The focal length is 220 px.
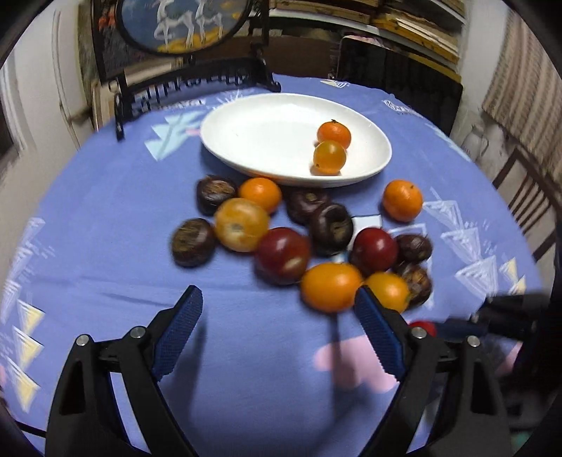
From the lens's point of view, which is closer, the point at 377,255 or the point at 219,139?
the point at 377,255

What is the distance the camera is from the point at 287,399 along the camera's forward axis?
105 mm

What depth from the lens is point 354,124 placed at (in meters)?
0.303

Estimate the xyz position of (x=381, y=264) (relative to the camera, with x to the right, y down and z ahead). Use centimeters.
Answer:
(7.7, 2.4, 14.6)

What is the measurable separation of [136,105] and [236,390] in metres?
0.511

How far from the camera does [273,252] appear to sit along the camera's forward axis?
0.137 metres

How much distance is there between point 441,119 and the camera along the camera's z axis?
114.2 centimetres

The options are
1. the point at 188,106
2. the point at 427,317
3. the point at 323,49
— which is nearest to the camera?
the point at 427,317

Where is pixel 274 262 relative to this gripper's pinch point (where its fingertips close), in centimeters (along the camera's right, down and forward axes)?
(-0.2, -1.5, 0.6)

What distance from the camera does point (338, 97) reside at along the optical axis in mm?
452

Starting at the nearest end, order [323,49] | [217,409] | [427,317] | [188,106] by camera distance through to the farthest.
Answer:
1. [217,409]
2. [427,317]
3. [188,106]
4. [323,49]

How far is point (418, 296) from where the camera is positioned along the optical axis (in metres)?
0.135

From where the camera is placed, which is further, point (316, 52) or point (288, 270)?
point (316, 52)

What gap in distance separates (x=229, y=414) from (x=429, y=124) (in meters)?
0.659

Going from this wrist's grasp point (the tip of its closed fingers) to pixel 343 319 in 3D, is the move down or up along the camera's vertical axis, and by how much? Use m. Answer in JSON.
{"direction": "down", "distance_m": 0.029}

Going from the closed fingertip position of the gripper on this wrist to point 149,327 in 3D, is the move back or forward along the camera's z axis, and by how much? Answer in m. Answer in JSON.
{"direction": "back", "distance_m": 0.057}

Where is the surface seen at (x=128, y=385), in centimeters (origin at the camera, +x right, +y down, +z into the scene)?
(-4.6, 4.7, 4.1)

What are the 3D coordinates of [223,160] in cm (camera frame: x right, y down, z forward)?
(-5.3, -6.9, 19.6)

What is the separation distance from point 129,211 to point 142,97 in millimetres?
319

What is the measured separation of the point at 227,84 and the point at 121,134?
0.923 feet

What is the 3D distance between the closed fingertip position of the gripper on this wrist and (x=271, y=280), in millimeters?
15

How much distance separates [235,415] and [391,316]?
109mm

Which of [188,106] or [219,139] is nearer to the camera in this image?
[219,139]

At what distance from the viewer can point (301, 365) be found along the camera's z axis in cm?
12.1

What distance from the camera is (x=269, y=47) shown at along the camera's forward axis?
0.835m

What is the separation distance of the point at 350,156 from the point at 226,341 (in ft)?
0.840

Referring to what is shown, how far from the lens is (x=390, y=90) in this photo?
1691mm
